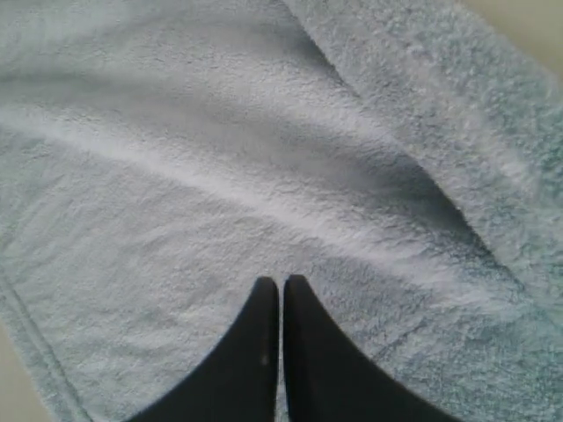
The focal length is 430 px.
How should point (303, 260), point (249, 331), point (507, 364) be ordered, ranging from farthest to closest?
point (303, 260), point (507, 364), point (249, 331)

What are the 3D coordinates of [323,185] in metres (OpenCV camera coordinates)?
(0.017, -0.003, 0.170)

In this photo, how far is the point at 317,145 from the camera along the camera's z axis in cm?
17.3

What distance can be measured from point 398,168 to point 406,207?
0.014 m

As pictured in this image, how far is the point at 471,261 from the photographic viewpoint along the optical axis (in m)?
0.145

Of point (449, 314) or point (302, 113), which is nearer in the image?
point (449, 314)

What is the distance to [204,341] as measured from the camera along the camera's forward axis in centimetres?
18.9

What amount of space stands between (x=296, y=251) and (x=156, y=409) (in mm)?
115

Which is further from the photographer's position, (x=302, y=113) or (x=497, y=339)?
(x=302, y=113)

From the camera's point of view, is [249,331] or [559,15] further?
[559,15]

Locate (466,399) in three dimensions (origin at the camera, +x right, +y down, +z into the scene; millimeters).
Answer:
(61, 67, 143)

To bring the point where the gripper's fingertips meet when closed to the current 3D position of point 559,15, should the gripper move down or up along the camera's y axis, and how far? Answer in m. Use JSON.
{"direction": "up", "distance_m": 0.090}

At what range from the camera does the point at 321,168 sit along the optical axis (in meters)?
0.171

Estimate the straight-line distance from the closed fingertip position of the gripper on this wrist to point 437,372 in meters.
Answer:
0.066

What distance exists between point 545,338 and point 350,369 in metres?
0.094

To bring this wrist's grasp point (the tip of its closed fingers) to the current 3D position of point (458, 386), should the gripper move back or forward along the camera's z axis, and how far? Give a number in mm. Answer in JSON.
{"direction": "forward", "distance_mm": 24}

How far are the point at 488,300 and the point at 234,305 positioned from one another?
97mm

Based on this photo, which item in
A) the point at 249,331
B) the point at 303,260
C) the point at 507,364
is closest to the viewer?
the point at 249,331

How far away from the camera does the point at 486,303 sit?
0.467 ft

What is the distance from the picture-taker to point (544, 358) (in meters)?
0.135

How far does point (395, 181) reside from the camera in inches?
6.21

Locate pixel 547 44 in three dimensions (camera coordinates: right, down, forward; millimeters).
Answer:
(89, -49, 145)

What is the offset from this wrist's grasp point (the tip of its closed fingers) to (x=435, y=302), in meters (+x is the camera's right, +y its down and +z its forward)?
(0.053, 0.006, 0.029)

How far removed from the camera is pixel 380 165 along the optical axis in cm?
16.1

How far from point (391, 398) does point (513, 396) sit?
0.320ft

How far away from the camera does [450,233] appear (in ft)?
0.486
